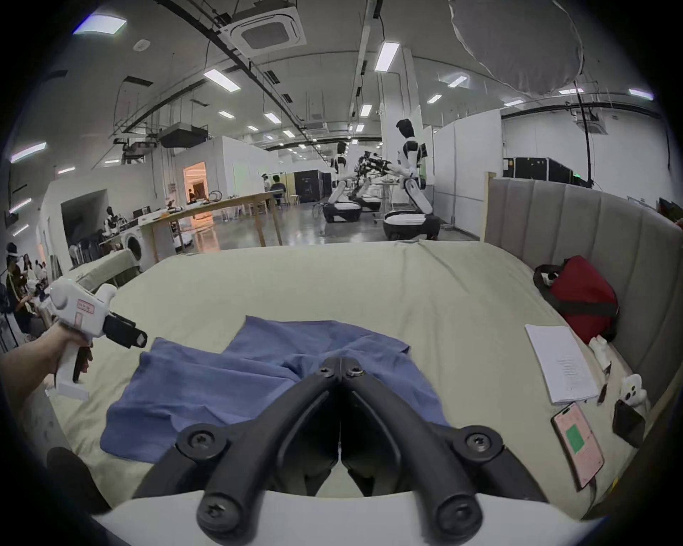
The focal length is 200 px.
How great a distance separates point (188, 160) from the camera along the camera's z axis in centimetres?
529.9

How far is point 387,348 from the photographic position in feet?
1.051

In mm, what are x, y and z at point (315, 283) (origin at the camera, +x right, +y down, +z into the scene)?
(-81, 31, 618)

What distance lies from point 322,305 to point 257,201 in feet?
5.244

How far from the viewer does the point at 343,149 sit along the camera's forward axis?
3360mm

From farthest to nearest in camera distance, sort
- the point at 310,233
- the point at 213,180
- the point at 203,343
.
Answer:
the point at 213,180 → the point at 310,233 → the point at 203,343

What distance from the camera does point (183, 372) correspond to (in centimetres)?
27.2

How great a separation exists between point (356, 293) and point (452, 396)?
0.357m

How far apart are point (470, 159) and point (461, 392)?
3141mm

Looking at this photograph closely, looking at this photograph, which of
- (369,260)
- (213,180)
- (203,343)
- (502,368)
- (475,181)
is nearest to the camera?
(502,368)

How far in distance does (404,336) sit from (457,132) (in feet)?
11.236

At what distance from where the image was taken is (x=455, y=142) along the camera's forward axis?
2.411 m

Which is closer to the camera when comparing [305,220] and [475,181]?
[475,181]

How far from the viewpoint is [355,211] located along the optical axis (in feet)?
12.132

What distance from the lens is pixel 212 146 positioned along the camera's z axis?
16.982 feet

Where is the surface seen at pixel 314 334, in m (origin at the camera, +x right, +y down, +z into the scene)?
(-0.055, 0.124, 0.393)

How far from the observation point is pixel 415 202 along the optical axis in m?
2.312

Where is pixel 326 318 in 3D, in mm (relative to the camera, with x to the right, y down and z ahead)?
(-34, 103, 451)

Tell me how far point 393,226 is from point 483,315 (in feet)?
6.754

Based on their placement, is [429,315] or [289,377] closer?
[289,377]

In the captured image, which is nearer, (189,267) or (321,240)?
(189,267)

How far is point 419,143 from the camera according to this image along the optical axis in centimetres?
192.2

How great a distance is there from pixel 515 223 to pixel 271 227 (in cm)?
435.6
